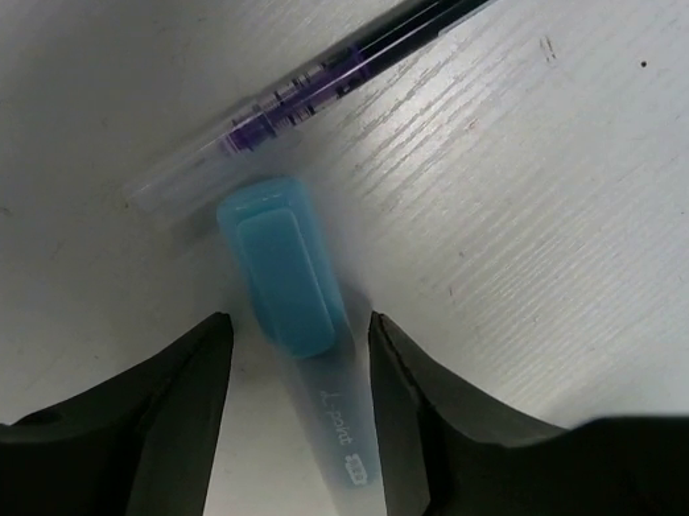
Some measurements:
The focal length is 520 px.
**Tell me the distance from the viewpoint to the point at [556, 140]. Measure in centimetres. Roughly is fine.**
14 centimetres

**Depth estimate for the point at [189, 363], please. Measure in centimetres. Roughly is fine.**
10 centimetres

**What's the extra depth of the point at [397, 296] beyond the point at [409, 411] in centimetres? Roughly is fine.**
7 centimetres

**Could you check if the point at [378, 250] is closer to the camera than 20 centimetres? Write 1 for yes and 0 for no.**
1

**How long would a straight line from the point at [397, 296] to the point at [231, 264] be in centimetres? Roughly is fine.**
5 centimetres

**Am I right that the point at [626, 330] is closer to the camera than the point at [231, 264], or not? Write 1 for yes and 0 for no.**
0

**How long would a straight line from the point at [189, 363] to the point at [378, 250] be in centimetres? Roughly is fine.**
6 centimetres

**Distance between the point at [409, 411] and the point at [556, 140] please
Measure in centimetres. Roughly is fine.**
9 centimetres

